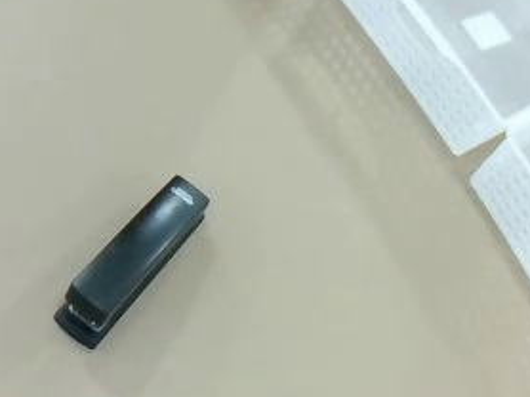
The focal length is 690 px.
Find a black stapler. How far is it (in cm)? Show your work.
Pixel: (132, 262)
Edges: (68, 332), (193, 185)
Size in the image = √((193 - 68)² + (332 - 185)²) = 193 px
Physical size ≈ 11.9 cm
Distance from the camera = focal length · physical size / size in the image = 690 · 11.9 / 193 = 42.5 cm
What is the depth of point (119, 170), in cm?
47.2
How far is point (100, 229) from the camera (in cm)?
45.5
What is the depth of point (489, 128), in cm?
47.5
